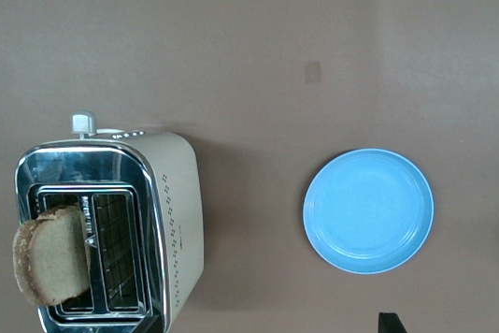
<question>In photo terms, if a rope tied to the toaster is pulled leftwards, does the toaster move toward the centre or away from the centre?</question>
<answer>Away from the centre</answer>
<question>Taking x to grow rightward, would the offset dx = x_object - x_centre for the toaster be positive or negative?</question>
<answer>Negative</answer>
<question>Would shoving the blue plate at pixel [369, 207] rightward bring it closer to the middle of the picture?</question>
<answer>No</answer>
